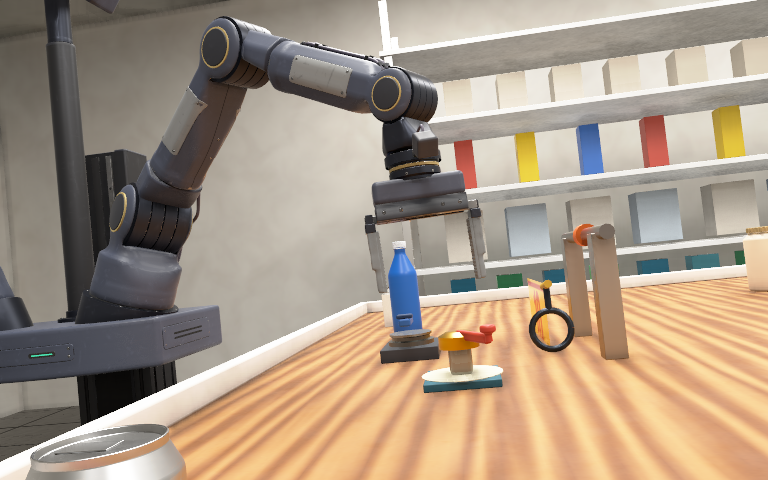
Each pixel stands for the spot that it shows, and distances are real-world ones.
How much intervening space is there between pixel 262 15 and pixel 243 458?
18.010ft

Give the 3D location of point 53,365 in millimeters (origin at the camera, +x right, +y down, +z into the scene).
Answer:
(-518, 197, 979)

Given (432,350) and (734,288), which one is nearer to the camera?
(432,350)

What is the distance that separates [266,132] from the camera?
5.542 m

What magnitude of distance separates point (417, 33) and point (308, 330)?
4.346 metres

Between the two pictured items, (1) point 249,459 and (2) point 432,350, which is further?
(2) point 432,350

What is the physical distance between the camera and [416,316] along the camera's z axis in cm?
155.7

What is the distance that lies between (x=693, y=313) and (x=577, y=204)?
8.529 ft

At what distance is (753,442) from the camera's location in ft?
1.757

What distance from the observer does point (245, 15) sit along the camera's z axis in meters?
5.596

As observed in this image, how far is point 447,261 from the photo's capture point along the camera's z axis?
5.305m

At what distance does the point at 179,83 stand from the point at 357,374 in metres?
5.188

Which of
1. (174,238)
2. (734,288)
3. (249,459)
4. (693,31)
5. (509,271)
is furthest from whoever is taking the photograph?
(509,271)

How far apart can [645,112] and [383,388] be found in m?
3.750

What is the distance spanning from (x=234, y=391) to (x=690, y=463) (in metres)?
0.743

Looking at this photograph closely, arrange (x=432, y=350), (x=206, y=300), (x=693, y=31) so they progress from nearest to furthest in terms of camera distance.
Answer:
(x=432, y=350) < (x=693, y=31) < (x=206, y=300)

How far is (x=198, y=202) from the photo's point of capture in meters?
1.091

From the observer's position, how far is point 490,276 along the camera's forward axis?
17.243ft

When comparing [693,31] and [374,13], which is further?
[374,13]

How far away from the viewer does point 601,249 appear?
0.980 meters

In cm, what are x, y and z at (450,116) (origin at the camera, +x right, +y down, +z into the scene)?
(39.8, -73.9, 373.4)

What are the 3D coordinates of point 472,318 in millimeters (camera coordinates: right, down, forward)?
(262, 232, 1846)

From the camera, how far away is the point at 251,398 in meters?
0.971
